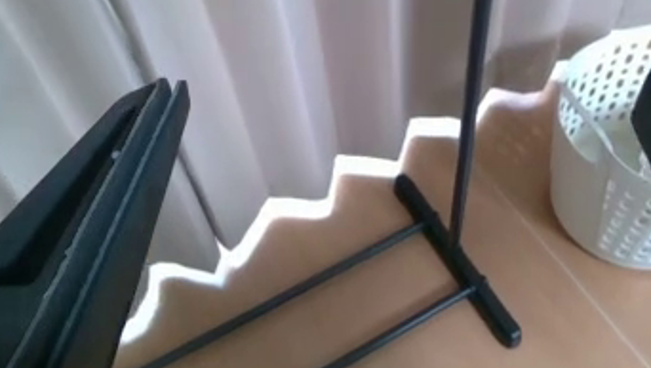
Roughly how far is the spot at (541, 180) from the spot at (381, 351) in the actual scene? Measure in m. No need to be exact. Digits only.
0.5
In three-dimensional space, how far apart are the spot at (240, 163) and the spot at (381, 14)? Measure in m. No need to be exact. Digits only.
0.4
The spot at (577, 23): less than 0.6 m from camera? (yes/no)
no
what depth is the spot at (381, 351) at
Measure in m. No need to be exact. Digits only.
1.2
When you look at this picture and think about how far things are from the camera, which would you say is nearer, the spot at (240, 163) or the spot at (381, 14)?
spot at (381, 14)
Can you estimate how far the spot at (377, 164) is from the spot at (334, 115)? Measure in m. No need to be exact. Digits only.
0.2
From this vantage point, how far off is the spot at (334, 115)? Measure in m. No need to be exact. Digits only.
1.2
